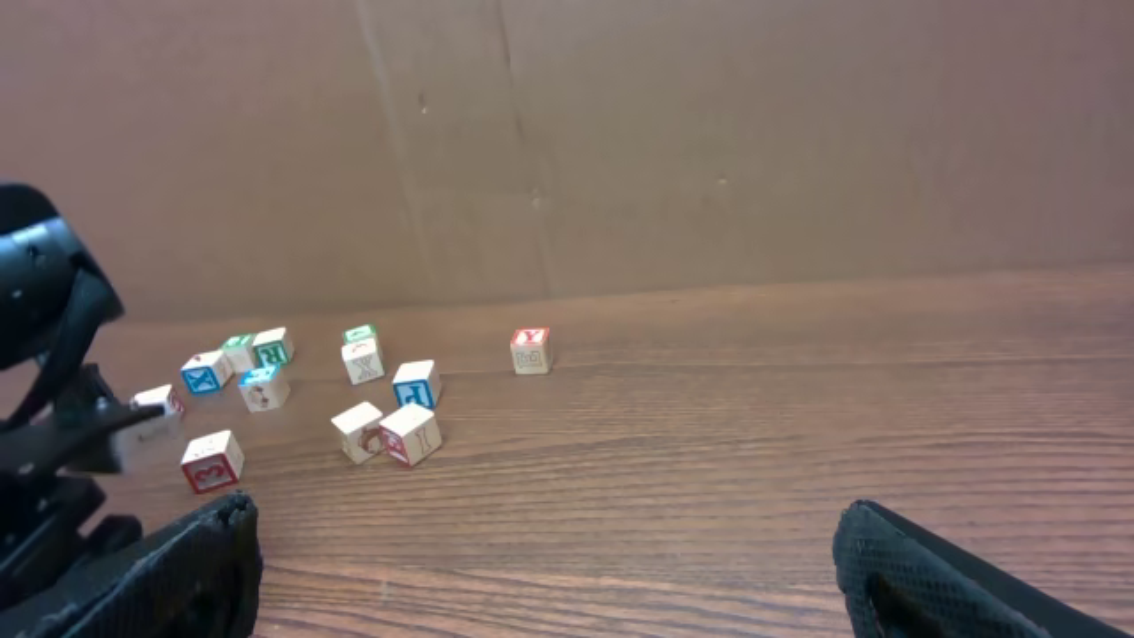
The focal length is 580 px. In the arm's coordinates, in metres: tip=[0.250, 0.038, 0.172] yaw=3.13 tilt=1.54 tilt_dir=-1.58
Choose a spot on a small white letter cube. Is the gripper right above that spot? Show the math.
Small white letter cube: at (357, 424)
Spot straight below the gripper: below the image
Offset right in the image ≈ -0.180 m
Offset up in the image ≈ 0.275 m
Image right, in the arm's axes = (cos(yaw), sin(yaw)) = (cos(3.13), sin(3.13)) = (-1.000, 0.012)
Image up, in the arm's axes = (-sin(yaw), cos(yaw)) = (-0.012, -1.000)
Move = offset right * image right + offset up * image up = -0.180 * (-1.000, 0.012) + 0.275 * (-0.012, -1.000) = (0.177, -0.277) m
Goal = tip + move = (0.250, 0.038) + (0.177, -0.277) = (0.427, -0.239) m
Length of the move = sqrt(0.177^2 + (-0.277)^2) = 0.329 m
Lined up (within 0.02 m)? 0.329 >= 0.02, so no
